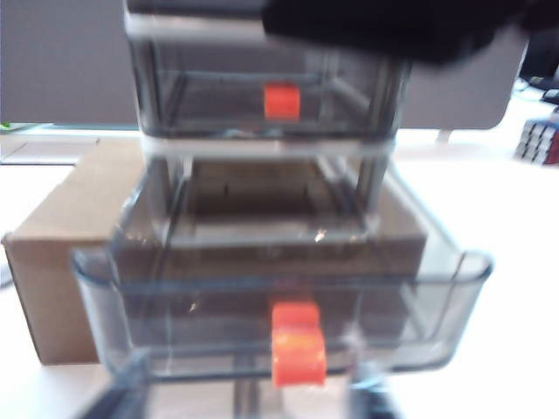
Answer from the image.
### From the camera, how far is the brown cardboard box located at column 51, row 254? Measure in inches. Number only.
8.3

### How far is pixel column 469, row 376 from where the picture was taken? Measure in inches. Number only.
10.2

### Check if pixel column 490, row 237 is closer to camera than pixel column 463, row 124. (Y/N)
Y.

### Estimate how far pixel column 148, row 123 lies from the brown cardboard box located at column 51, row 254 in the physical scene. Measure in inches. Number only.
3.5

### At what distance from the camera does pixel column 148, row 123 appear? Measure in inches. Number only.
7.6

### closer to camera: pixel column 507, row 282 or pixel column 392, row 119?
pixel column 392, row 119

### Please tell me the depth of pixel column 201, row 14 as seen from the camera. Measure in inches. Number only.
6.7

